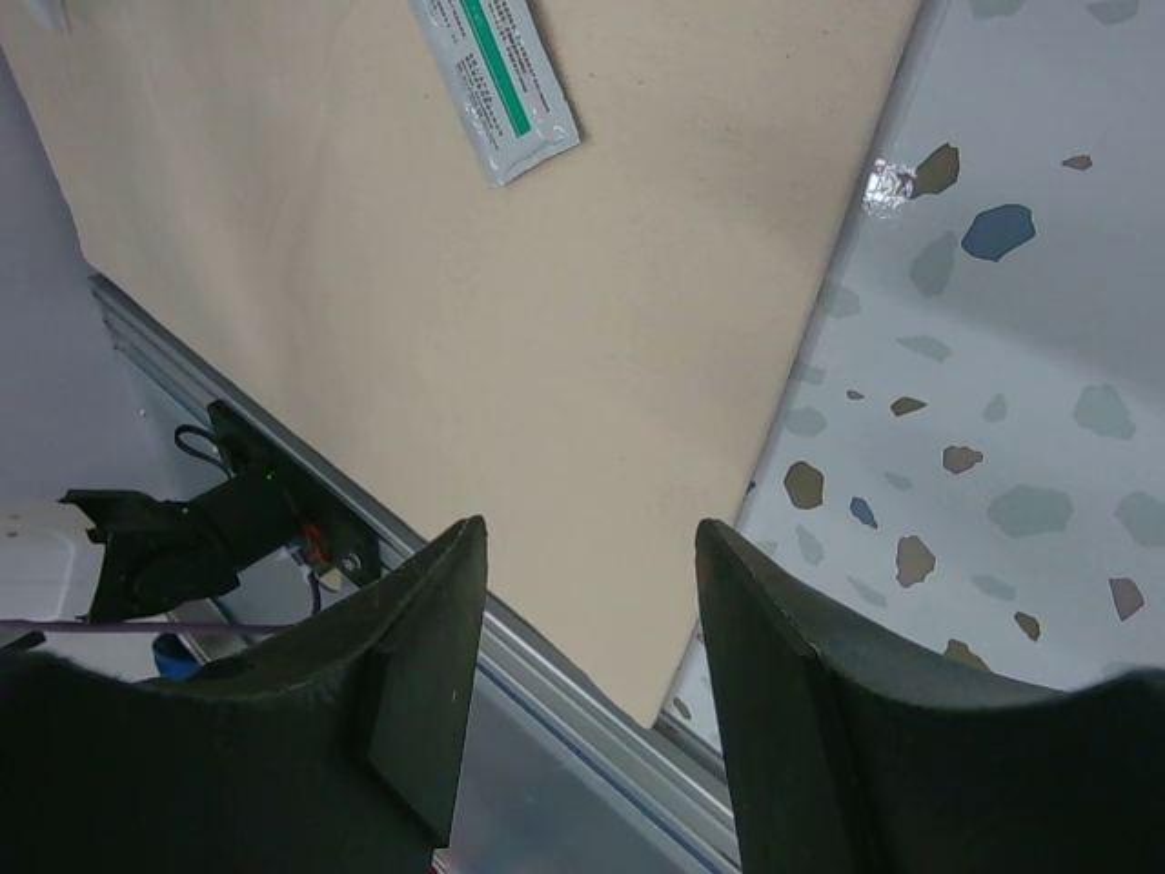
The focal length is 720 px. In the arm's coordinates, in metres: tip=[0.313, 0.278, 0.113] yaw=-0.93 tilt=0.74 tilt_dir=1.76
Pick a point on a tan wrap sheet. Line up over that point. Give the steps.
Tan wrap sheet: at (552, 355)
Where the gripper would land: (807, 365)
Offset right in the image ≈ -0.103 m
Offset up in the image ≈ -0.027 m
Image right, in the arm's axes = (cos(yaw), sin(yaw)) = (cos(-0.93), sin(-0.93)) = (0.598, -0.802)
Image up, in the arm's axes = (-sin(yaw), cos(yaw)) = (0.802, 0.598)
Move = offset right × image right + offset up × image up = -0.103 × (0.598, -0.802) + (-0.027) × (0.802, 0.598) = (-0.083, 0.066) m
New position = tip + move = (0.313, 0.278) + (-0.083, 0.066) = (0.230, 0.344) m
Distance to move = √((-0.083)² + 0.066²) = 0.106 m
Lined up before moving (within 0.02 m)? 0.106 ≥ 0.02, so no
